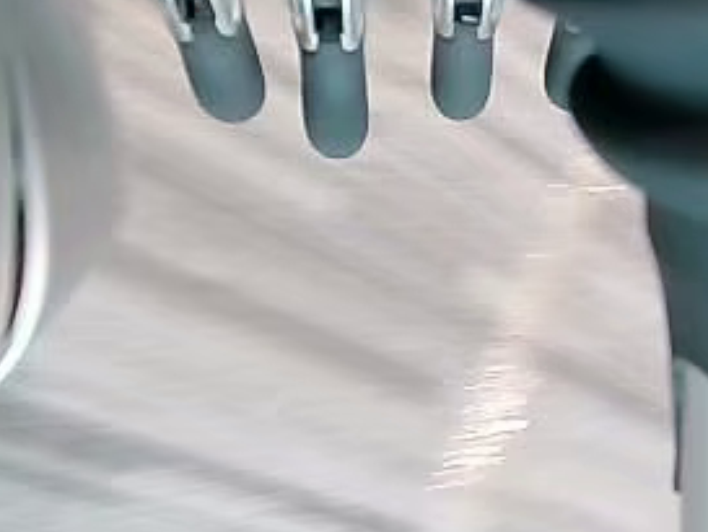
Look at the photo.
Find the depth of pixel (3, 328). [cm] 19.1 centimetres
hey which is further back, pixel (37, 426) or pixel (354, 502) Pixel (354, 502)
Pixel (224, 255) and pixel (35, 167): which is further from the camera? Pixel (224, 255)
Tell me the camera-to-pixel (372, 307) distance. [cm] 66.8 centimetres
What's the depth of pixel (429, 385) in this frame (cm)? 68.5 centimetres
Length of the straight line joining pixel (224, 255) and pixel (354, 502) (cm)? 22.8 centimetres
